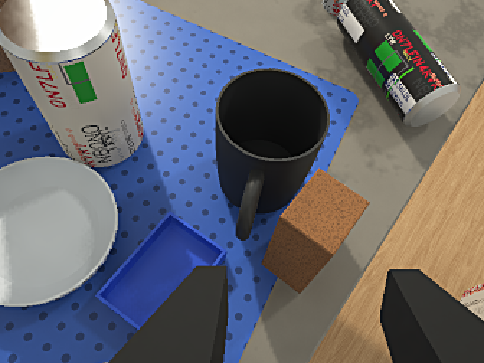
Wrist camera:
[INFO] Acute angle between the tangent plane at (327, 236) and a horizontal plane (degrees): 0
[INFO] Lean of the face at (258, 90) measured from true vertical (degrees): 0
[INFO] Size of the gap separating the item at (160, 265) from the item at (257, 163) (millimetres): 15
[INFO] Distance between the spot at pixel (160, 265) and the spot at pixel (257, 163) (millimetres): 109
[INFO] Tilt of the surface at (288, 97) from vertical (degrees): 1
